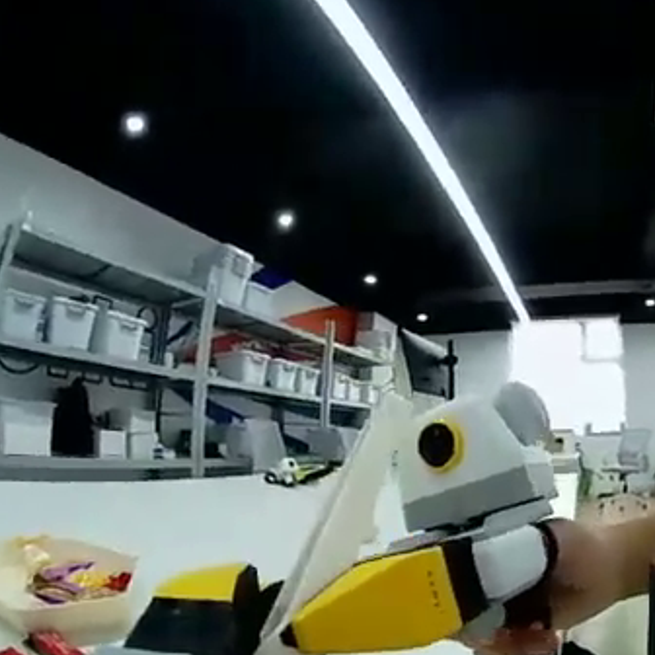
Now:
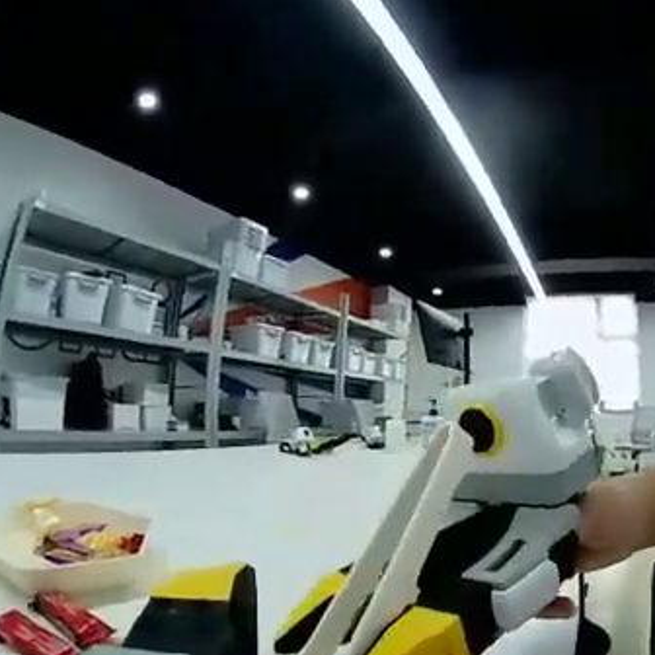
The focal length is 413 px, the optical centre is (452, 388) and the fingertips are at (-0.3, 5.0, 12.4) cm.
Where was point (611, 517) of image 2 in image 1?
[585, 556]
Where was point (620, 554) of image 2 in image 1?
[598, 604]
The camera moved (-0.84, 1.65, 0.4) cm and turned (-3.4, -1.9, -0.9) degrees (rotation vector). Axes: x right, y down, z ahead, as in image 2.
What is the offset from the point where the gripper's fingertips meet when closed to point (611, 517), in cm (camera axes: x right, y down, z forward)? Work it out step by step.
Same point in image 1: (585, 556)
Lens distortion: too large to triangulate
Depth by eye ≈ 22.7 cm
Right of the camera ≈ 9.6 cm
Down from the camera ≈ 7.8 cm
From the fingertips = (right, down, depth) − fingertips = (9.6, 7.8, 22.7) − (-0.3, 5.0, 12.4) = (9.9, 2.8, 10.3) cm
Between the fingers? no
